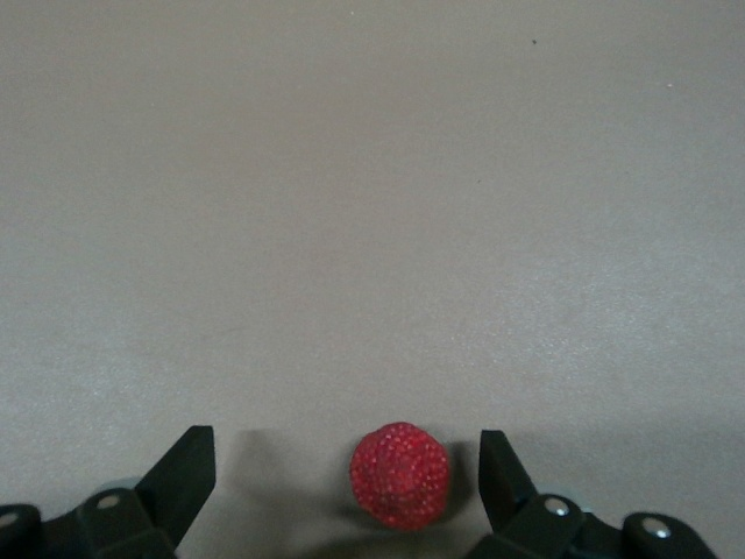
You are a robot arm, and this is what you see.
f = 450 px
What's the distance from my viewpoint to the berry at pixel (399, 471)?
Close to 5.4 inches.
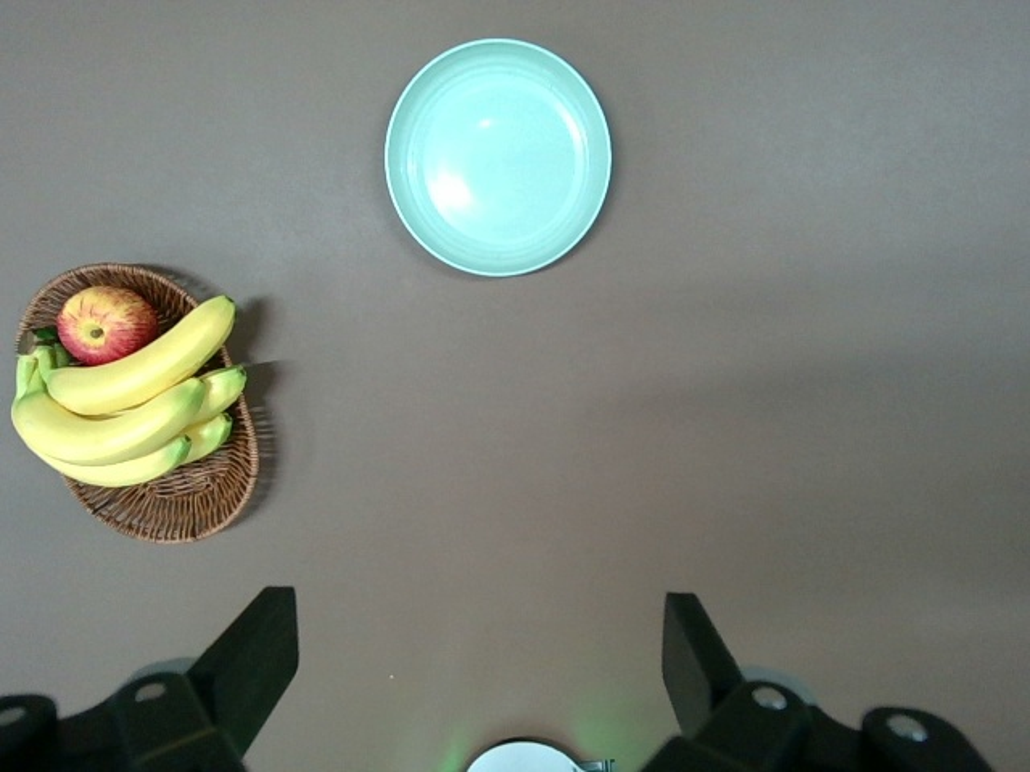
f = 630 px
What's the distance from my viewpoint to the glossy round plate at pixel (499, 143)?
Close to 22.1 inches.
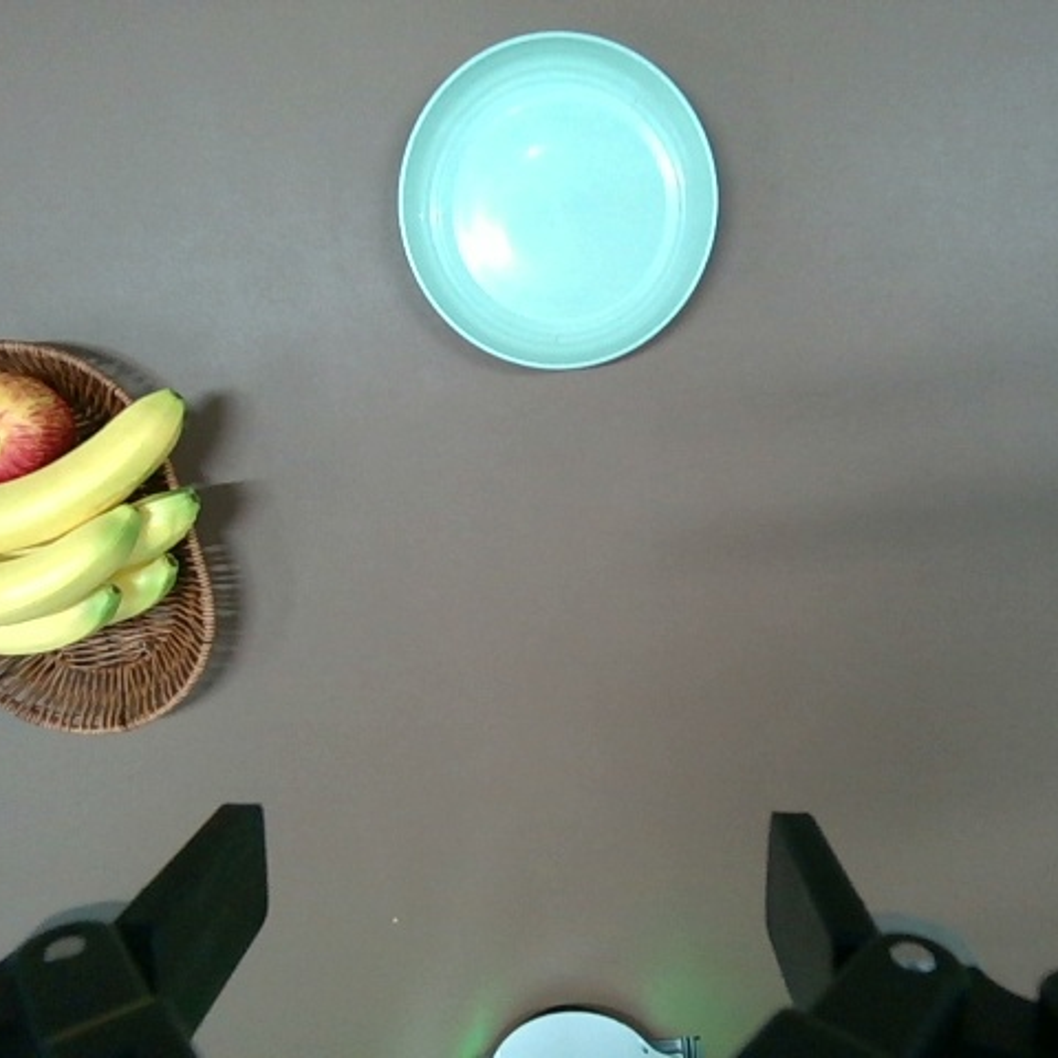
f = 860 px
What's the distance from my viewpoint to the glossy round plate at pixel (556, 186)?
Close to 21.5 inches.
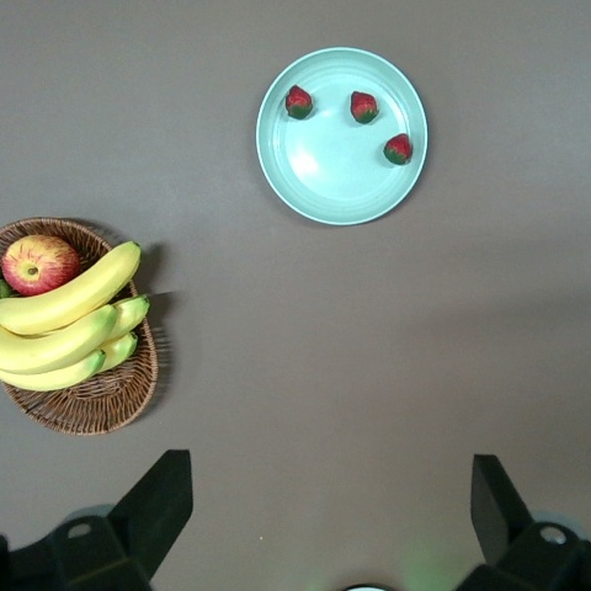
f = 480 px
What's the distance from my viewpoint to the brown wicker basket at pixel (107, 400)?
Close to 24.6 inches.
